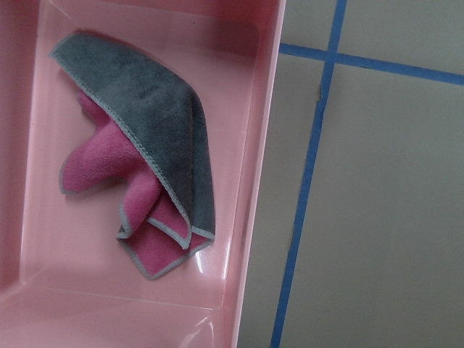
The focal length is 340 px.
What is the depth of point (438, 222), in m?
0.360
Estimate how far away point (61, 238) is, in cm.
35.7
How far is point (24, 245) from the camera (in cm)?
35.7
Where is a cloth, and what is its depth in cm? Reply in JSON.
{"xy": [144, 116], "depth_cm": 30.1}
